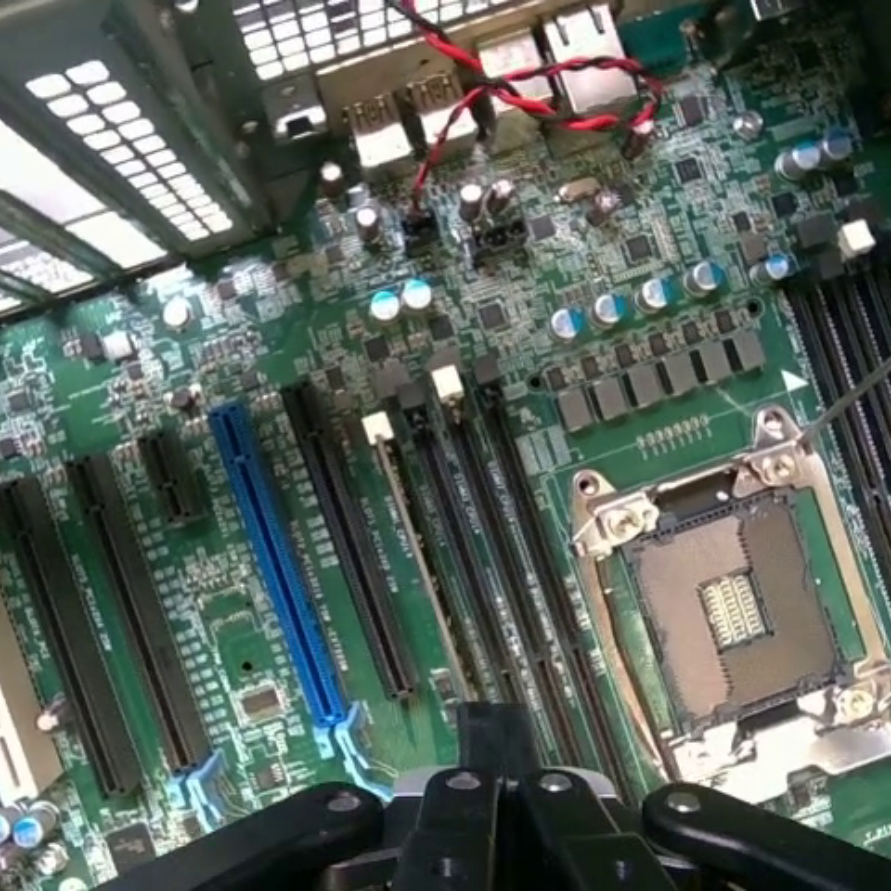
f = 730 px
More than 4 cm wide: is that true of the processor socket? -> yes
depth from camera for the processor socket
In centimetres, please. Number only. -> 20.8
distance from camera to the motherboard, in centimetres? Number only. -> 20.5
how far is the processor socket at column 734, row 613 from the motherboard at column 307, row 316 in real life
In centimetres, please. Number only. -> 14.8
